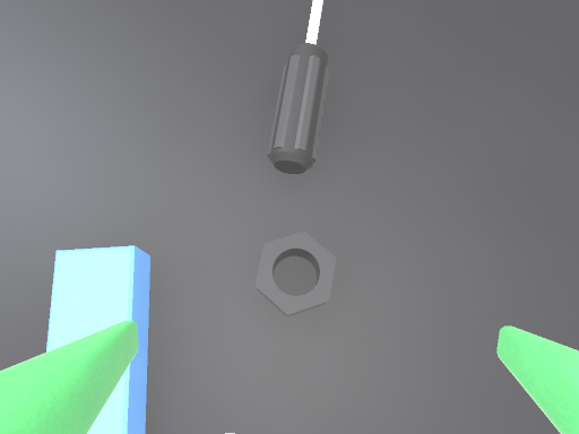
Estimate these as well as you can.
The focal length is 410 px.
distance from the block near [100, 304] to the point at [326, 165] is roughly 12.1 cm
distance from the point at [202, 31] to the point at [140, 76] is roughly 4.4 cm
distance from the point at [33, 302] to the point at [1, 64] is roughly 13.3 cm
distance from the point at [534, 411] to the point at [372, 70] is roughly 18.2 cm
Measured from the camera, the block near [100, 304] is 16.2 cm away.
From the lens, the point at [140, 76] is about 22.1 cm away.
